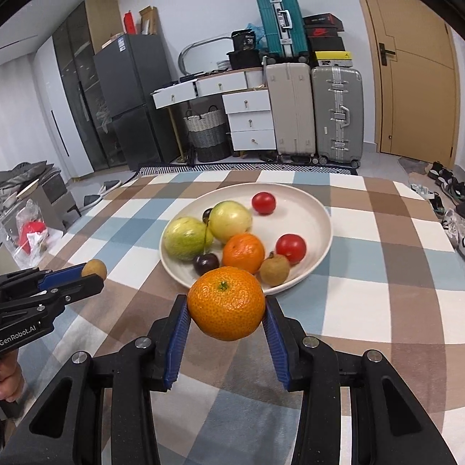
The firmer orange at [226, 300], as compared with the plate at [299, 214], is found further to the left in the image.
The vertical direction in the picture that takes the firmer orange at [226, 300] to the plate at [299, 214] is up.
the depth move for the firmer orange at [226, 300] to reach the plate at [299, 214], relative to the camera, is farther
